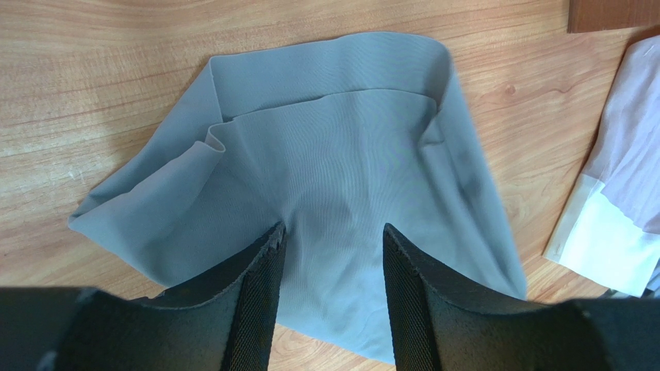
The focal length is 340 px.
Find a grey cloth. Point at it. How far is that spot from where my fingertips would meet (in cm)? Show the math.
Where the fingertips would meet: at (333, 231), depth ≈ 14.9 cm
Grey cloth: at (315, 137), depth ≈ 14.7 cm
Ahead = object depth − fingertip depth = 14.7 − 14.9 = -0.2 cm
Right of the fingertips ≈ -0.8 cm
Down from the fingertips ≈ -4.2 cm
Straight-line distance = √(ahead² + right² + down²) = √((-0.2)² + (-0.8)² + (-4.2)²) = 4.3 cm
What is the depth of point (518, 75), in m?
0.20
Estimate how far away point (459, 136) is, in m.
0.18
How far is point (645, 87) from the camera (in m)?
0.26
